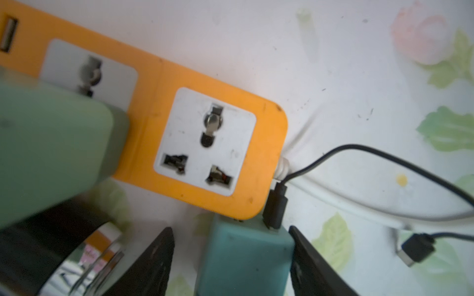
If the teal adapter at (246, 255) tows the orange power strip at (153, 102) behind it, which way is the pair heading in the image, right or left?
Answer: right
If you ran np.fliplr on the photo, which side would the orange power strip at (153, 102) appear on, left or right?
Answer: right
